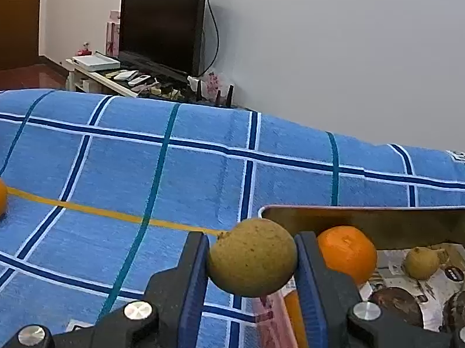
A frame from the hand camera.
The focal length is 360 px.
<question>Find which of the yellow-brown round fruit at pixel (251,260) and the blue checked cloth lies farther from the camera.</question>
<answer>the blue checked cloth</answer>
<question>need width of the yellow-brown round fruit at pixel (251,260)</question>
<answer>1.1 inches</answer>
